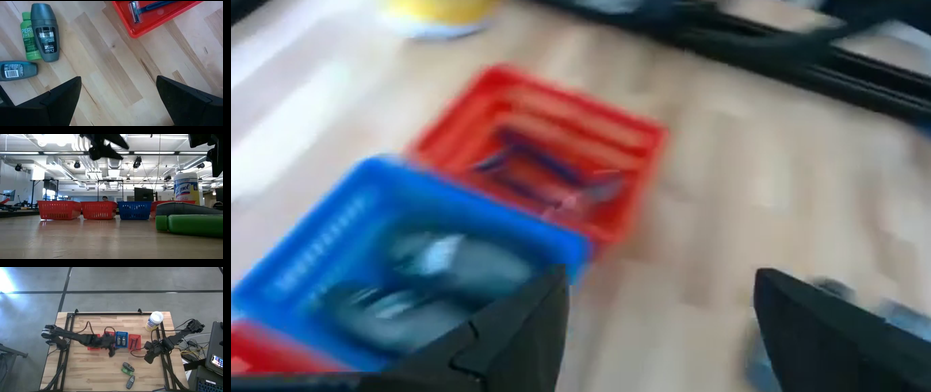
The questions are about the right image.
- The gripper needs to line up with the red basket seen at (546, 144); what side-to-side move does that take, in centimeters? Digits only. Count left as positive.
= 7.9
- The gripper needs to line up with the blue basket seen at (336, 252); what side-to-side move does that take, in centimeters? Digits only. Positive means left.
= 18.8
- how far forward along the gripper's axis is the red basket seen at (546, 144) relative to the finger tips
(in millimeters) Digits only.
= 282
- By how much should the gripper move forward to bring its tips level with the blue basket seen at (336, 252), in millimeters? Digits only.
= 145
